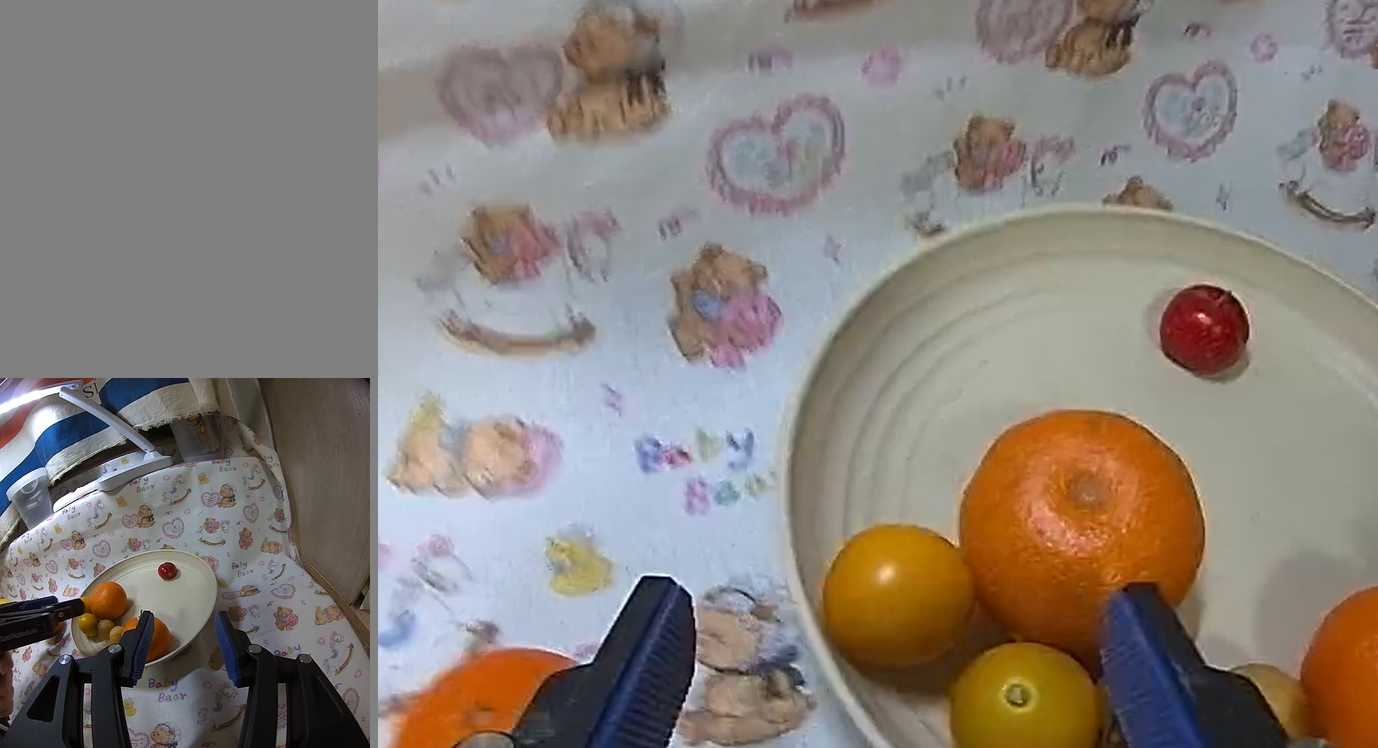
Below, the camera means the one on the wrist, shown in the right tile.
Camera-to-large orange at (x=1081, y=533) range in cm?
Answer:
Somewhere near 14 cm.
How much is the width of the small orange-yellow fruit at (x=896, y=597) in cm?
Answer:
I'd put it at 3 cm.
How far are the counter at (x=389, y=320) and the small orange-yellow fruit at (x=896, y=597) from each other in cm?
Answer:
Somewhere around 15 cm.
Give me the range from the camera to the counter at (x=389, y=320). Answer in cm.
Answer:
About 18 cm.
